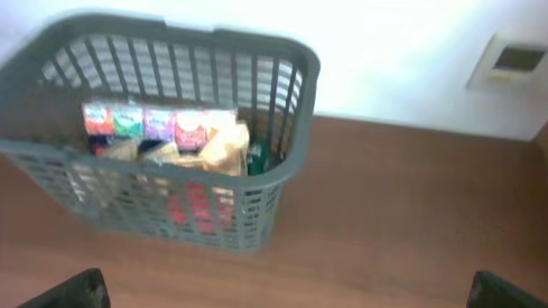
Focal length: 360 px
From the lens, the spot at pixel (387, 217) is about 0.70 metres away.
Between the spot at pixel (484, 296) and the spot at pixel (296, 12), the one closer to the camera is the spot at pixel (484, 296).
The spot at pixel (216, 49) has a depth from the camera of 0.61 metres.
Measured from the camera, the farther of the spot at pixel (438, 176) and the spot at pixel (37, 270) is the spot at pixel (438, 176).
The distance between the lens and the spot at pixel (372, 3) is 0.67 metres.
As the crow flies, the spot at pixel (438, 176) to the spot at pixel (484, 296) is 0.76 metres.
